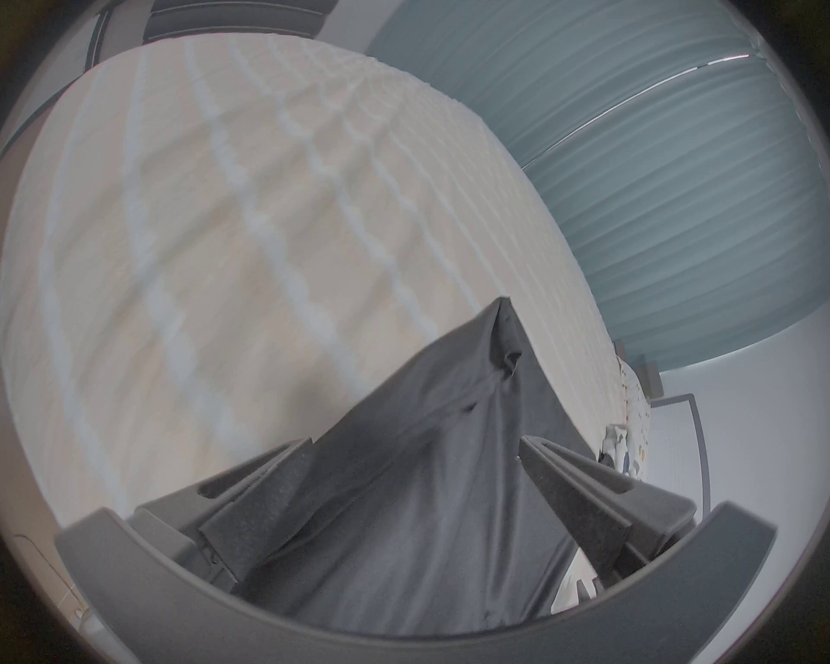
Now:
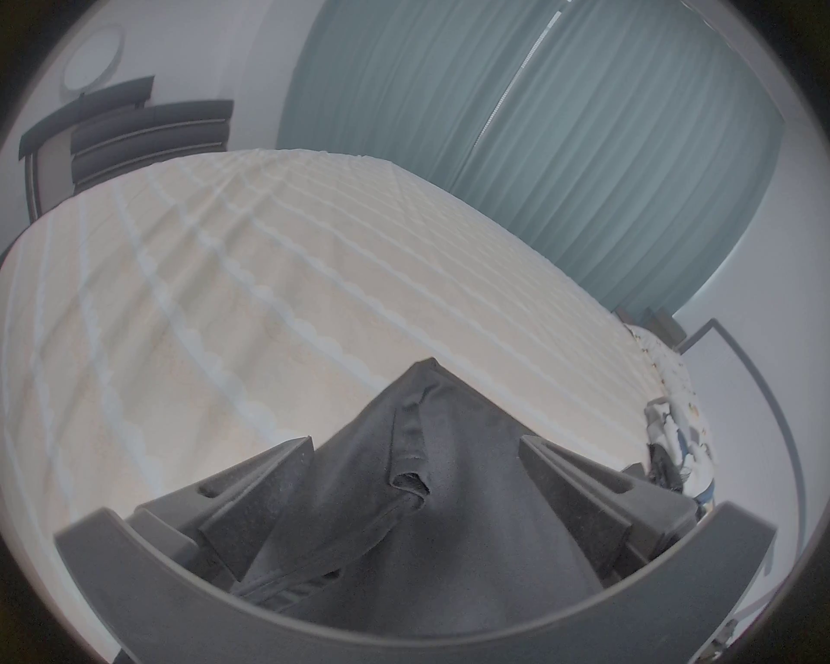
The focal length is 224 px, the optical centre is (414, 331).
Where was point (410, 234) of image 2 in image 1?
[498, 202]
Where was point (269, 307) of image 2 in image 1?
[414, 218]
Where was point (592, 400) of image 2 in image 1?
[579, 393]
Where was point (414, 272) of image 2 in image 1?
[500, 237]
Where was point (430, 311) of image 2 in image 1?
[507, 273]
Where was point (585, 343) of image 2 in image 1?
[587, 352]
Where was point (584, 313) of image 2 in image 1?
[593, 329]
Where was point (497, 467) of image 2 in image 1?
[529, 396]
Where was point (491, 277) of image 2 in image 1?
[543, 266]
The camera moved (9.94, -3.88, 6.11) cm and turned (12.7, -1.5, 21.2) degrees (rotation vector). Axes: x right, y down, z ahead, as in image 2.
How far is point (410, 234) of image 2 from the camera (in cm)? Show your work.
Match in image 1: (498, 202)
Lens distortion: too large to triangulate
Depth by eye: about 39.9 cm
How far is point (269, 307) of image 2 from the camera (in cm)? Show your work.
Match in image 1: (414, 218)
Lens distortion: too large to triangulate
Depth by eye: about 17.5 cm
